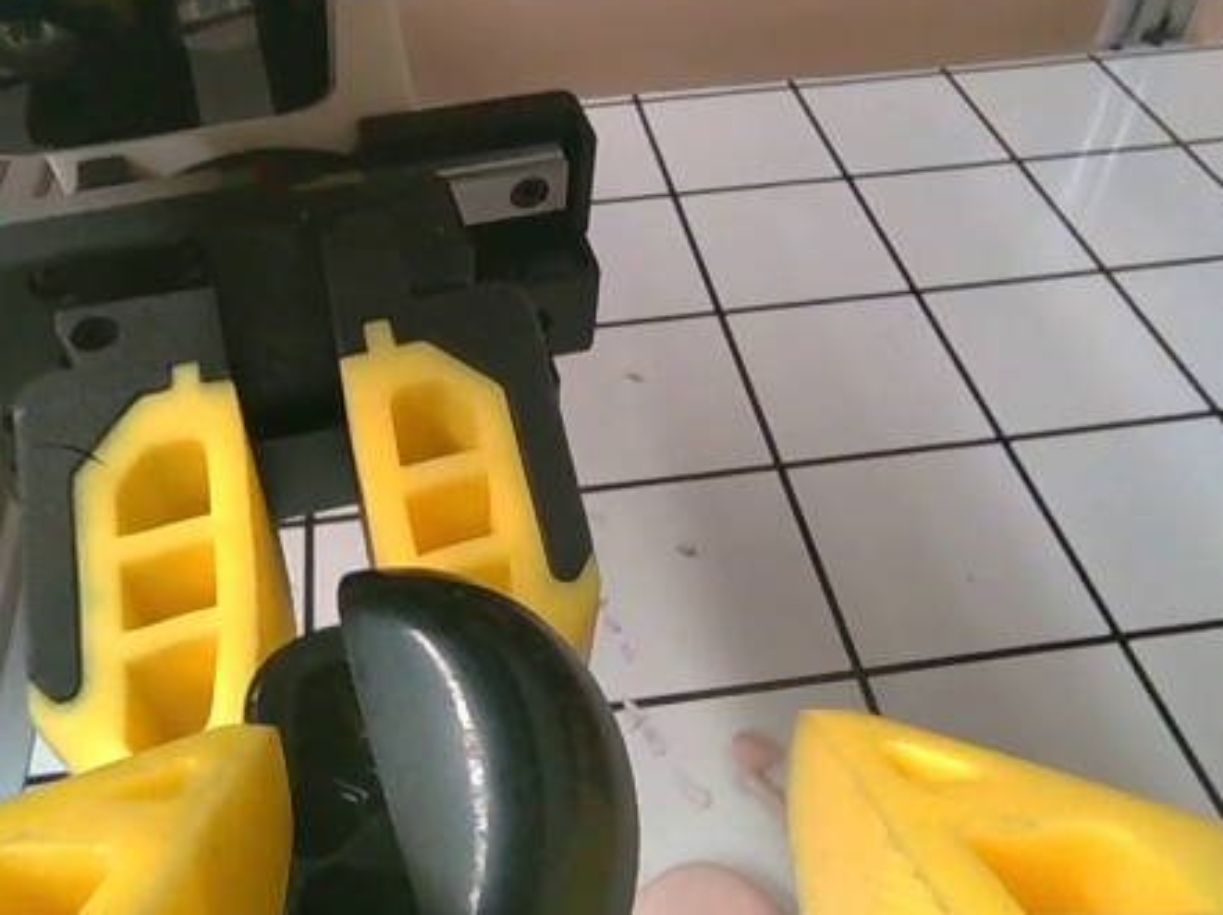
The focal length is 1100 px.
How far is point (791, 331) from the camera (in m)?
0.528
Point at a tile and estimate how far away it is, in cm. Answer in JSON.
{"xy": [955, 558], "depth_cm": 43.2}
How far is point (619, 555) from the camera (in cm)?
43.9
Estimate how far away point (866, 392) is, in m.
0.498
